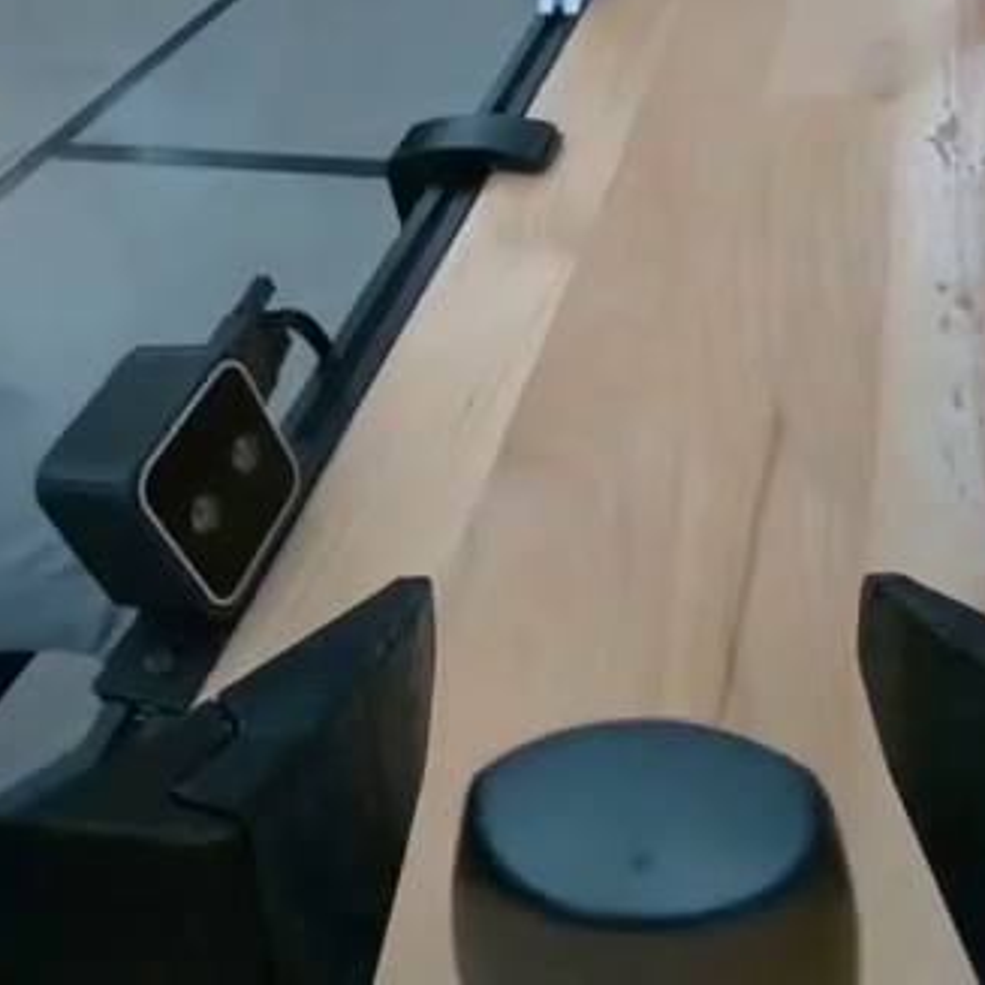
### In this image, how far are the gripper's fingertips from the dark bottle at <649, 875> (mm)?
42

